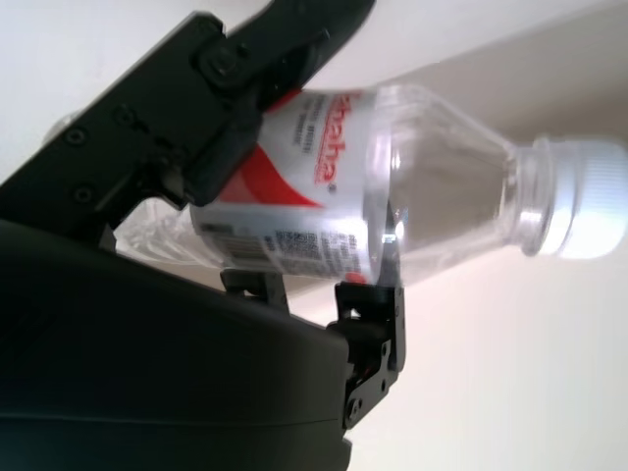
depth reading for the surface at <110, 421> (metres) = 0.051
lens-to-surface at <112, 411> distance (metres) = 0.051
